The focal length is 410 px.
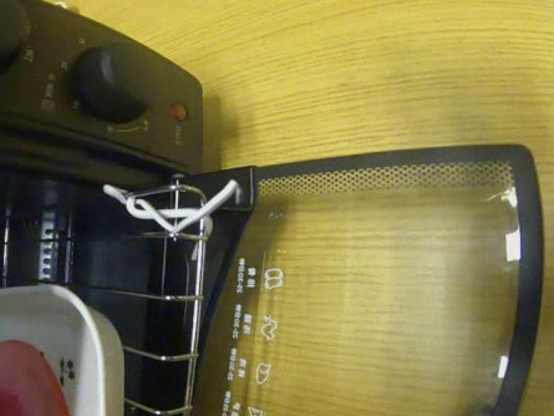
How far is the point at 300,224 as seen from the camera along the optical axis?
7.18 inches

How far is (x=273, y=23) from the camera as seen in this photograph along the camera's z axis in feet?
0.707

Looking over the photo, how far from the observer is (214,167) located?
0.686 ft

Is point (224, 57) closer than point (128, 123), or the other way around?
point (128, 123)

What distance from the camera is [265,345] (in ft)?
0.568

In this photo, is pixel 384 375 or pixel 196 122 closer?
pixel 384 375

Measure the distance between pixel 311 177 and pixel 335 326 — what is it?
0.232ft

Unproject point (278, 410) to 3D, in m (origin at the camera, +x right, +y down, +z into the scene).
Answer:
(0.007, 0.100, 0.163)

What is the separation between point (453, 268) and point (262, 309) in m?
0.088

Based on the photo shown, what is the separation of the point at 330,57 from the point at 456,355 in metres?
0.161

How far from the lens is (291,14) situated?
21.1 cm

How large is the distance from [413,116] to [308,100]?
5.3 cm

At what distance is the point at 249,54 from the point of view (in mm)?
218

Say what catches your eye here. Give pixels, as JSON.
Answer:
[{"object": "protruding wire rack", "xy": [176, 335]}]

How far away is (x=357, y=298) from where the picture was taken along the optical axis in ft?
0.544

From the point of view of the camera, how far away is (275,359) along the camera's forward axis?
17.0 centimetres

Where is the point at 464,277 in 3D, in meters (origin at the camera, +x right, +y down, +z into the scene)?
(0.079, 0.025, 0.153)

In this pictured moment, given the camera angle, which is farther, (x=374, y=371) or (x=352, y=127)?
(x=352, y=127)
